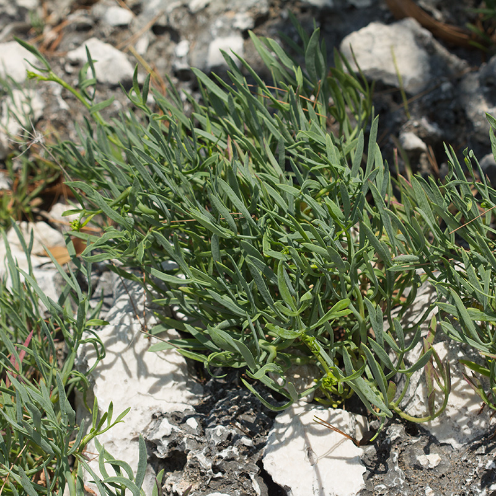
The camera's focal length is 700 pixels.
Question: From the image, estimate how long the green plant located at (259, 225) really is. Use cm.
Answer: Approximately 45 cm

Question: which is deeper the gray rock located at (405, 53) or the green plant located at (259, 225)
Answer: The gray rock

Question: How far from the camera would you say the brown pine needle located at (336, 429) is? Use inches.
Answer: Approximately 21 in

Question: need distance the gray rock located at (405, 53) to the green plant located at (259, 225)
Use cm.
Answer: Approximately 32 cm

